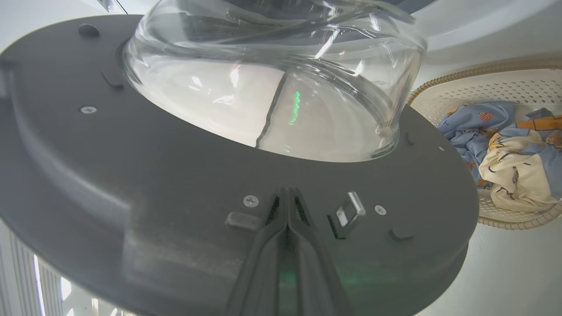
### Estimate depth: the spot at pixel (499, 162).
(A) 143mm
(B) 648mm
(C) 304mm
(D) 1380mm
C

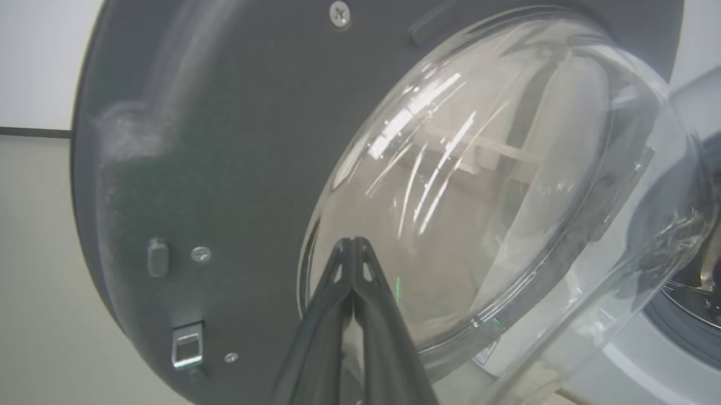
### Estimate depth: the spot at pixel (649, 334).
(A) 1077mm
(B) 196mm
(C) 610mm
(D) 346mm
D

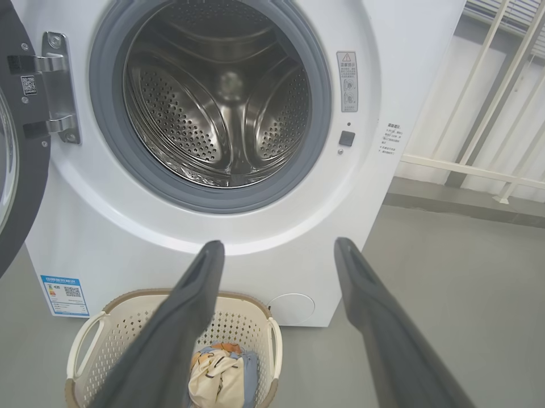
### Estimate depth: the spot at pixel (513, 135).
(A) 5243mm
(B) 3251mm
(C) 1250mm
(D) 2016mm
C

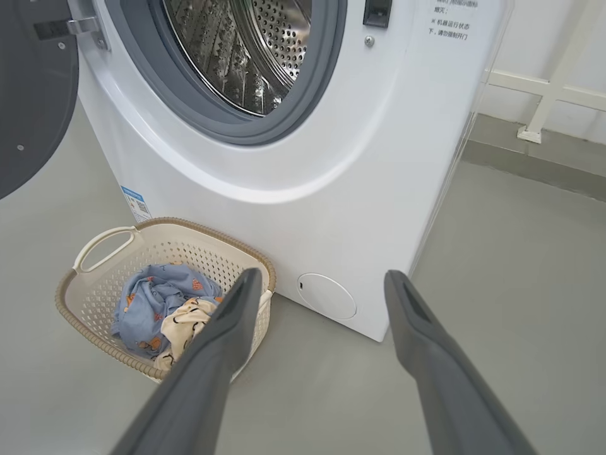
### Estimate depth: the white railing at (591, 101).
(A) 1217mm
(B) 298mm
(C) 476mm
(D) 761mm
D

